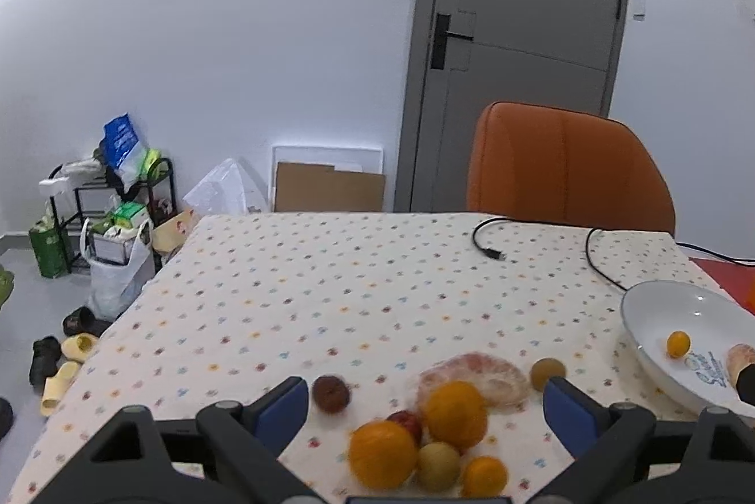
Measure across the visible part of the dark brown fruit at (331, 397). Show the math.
Actual size ~ 2.6 cm
Opposite edges: (331, 374), (331, 416)
Size in the image = 416 - 374 = 42 px
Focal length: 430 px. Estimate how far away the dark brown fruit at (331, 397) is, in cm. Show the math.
Distance from the camera = focal length * actual size / size in the image = 430 * 2.6 / 42 = 26.6 cm
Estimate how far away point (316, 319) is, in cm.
34.3
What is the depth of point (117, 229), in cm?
126.4
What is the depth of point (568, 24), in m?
1.432
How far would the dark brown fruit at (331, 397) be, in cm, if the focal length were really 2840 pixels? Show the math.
Distance from the camera = focal length * actual size / size in the image = 2840 * 2.6 / 42 = 175.8 cm
